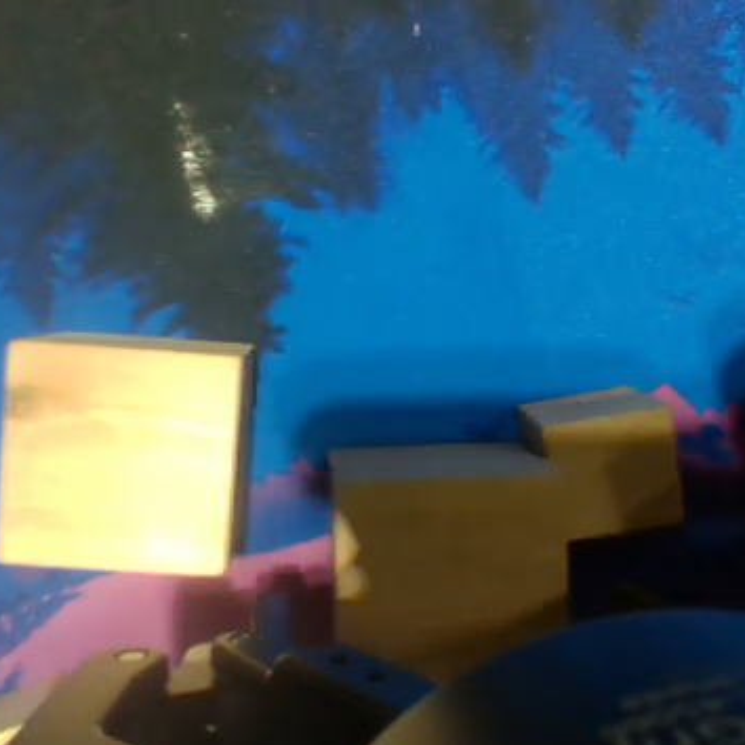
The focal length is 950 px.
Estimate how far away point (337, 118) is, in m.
0.244
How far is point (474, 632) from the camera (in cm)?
20.8
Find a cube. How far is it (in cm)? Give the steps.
Position in the image: (127, 421)
Opposite edges: (118, 569), (132, 338)
Size in pixels = √((132 - 118)² + (569 - 338)²) = 231 px
Physical size ≈ 5.0 cm
Distance from the camera = focal length × physical size / size in pixels = 950 × 5.0 / 231 = 20.6 cm
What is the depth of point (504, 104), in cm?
24.3
